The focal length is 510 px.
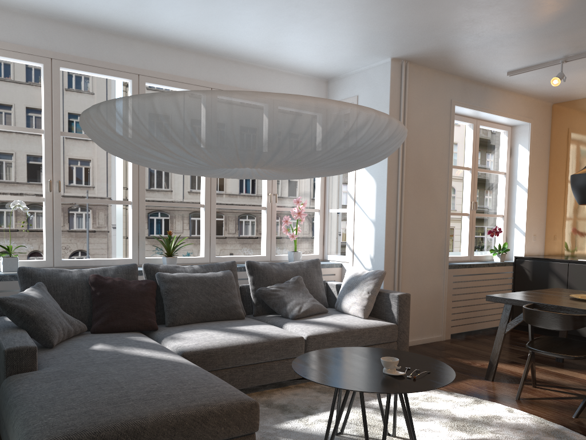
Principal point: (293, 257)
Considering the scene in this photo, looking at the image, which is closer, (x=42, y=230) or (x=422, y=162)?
(x=422, y=162)

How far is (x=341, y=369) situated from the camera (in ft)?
8.56

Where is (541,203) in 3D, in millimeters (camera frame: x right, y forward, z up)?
(3125, 6375, 685)

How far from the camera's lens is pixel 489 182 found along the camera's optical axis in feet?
164

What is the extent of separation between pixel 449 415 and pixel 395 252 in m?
2.01

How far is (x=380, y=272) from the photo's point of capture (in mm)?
4356

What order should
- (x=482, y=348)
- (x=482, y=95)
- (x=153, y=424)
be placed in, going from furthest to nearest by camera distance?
(x=482, y=95), (x=482, y=348), (x=153, y=424)

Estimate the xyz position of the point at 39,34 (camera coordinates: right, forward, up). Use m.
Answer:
(-1.97, 3.93, 1.74)

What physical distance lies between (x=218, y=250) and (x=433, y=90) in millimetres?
49349

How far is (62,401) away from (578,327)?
9.96 ft

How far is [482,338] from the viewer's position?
560cm

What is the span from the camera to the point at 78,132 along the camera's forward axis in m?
53.7

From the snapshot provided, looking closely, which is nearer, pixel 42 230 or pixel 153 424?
pixel 153 424

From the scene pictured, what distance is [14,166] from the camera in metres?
52.6

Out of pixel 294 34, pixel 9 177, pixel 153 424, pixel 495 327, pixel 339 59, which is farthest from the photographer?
pixel 9 177

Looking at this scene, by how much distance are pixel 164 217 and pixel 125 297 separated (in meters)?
51.3

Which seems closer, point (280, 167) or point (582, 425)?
point (280, 167)

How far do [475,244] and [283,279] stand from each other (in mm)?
48425

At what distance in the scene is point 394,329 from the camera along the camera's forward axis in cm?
419

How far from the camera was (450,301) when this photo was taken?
5.48m

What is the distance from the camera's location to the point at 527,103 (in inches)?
239

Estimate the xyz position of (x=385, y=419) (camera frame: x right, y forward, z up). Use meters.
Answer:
(0.46, 2.49, -0.79)

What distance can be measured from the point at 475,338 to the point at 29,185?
56550 mm
